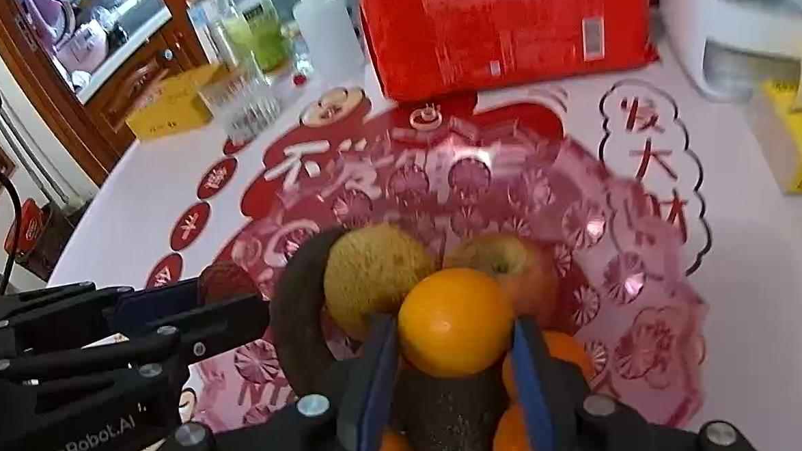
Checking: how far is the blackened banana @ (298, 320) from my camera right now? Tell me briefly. Approximately 0.221 meters.
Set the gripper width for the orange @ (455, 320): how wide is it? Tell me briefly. 0.032 meters or so.
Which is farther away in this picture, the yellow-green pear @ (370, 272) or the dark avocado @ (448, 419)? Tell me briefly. The yellow-green pear is further.
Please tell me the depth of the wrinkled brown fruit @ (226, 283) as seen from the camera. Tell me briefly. About 0.164 meters from the camera.
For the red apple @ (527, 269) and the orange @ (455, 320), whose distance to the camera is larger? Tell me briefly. I'd go with the red apple.
